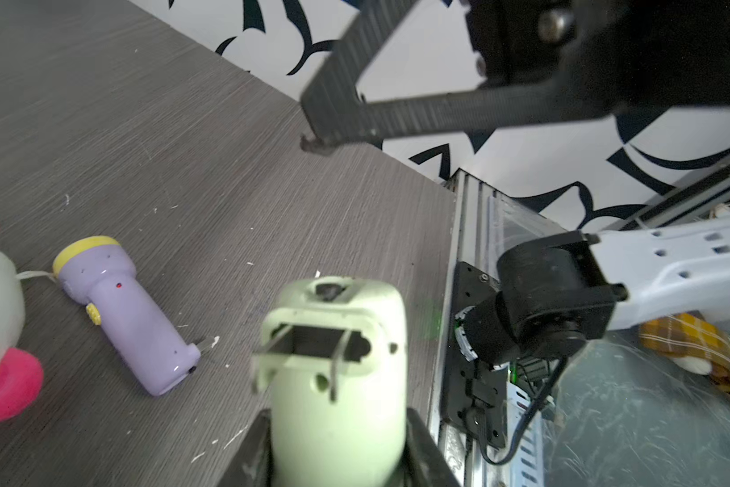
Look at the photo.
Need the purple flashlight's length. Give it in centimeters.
Roughly 12.7 cm.
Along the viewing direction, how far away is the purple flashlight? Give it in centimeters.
Roughly 21.7 cm.
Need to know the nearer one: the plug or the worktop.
The plug.
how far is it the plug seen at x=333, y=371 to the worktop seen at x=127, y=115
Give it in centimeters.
Roughly 42.7 cm.
